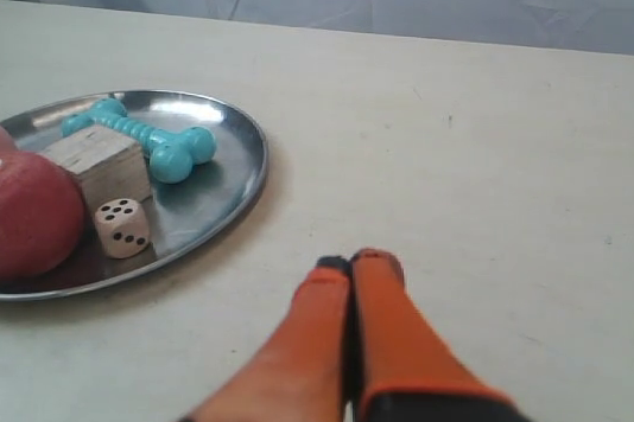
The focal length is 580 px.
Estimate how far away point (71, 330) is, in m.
0.339
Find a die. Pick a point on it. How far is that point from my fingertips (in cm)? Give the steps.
Where the fingertips would meet: at (351, 299), depth: about 12.0 cm
Die: at (121, 227), depth: about 37.5 cm
Ahead = object depth - fingertip depth = 37.5 - 12.0 = 25.5 cm
Right of the fingertips: about -14.8 cm
Down from the fingertips: about 2.1 cm
Straight-line distance = sqrt(ahead^2 + right^2 + down^2) = sqrt(25.5^2 + (-14.8)^2 + 2.1^2) = 29.6 cm
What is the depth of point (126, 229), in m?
0.377
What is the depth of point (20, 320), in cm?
34.7
